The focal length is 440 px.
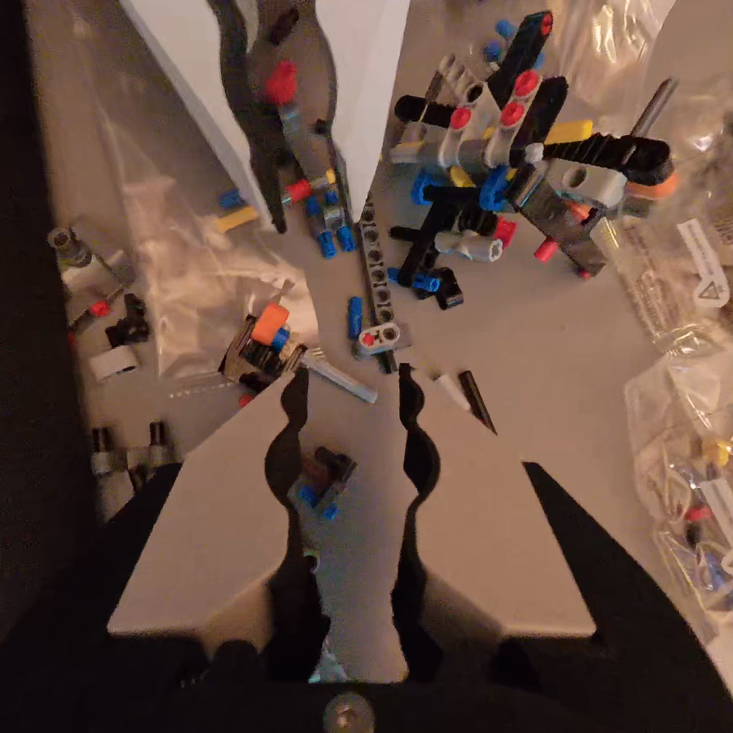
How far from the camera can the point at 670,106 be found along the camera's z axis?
8.42 inches

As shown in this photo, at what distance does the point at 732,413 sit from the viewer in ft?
0.599

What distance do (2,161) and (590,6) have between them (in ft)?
0.781

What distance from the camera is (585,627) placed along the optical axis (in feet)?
0.196

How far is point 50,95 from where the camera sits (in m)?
0.176

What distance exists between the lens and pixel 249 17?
157mm

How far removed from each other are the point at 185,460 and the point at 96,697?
46 millimetres

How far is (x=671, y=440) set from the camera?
0.178 m

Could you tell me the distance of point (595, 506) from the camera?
0.173m

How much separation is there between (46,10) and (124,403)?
155mm

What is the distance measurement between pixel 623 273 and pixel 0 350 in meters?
0.233

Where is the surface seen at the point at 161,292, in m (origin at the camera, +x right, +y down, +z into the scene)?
(-0.076, -0.026, 0.165)

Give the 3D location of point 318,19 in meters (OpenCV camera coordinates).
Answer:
(-0.011, -0.077, 0.110)

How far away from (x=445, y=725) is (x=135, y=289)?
0.548ft

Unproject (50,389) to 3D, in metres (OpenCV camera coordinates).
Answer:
(-0.103, 0.009, 0.140)

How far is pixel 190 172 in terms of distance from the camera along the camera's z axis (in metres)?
0.177

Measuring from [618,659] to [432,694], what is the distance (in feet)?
0.090

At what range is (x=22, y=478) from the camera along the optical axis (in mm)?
129
